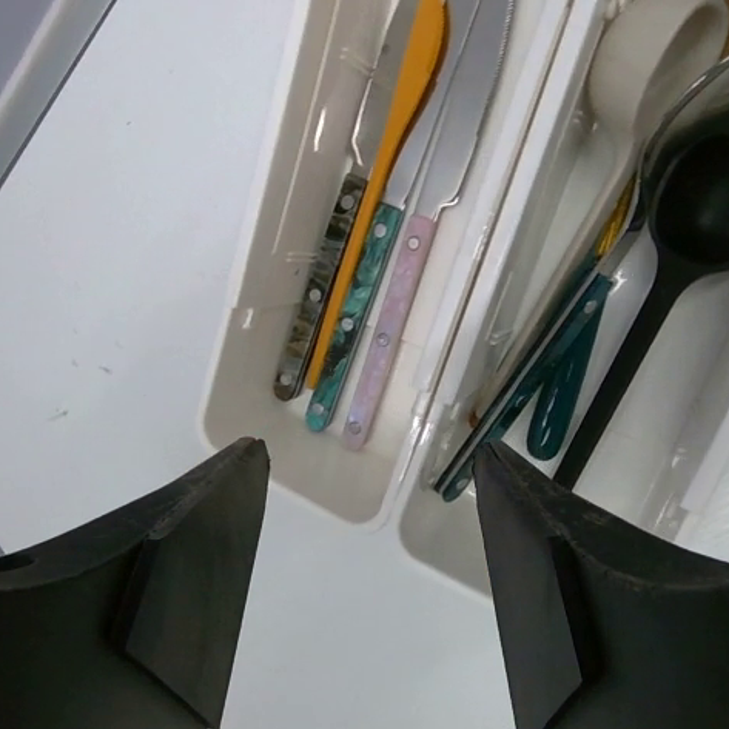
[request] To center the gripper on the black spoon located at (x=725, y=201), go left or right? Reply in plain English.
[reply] Aligning the TCP with the black spoon located at (x=725, y=201) requires a shift to the right.
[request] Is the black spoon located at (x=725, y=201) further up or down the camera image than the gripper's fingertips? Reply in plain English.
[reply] In the camera image, the black spoon located at (x=725, y=201) appears further up.
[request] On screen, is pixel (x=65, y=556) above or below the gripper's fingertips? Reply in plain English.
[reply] Pixel (x=65, y=556) appears below the gripper's fingertips in the frame.
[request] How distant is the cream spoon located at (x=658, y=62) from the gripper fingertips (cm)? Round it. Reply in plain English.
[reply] The straight-line distance between the gripper tips and the cream spoon located at (x=658, y=62) is 15cm.
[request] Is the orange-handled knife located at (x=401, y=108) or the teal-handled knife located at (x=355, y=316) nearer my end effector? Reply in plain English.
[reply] Of the orange-handled knife located at (x=401, y=108) and the teal-handled knife located at (x=355, y=316), the fingers are closer to the teal-handled knife.
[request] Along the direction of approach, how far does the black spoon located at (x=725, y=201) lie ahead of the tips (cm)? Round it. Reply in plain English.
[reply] Along where the gripper points, the separation between its tips and the black spoon located at (x=725, y=201) is 10cm.
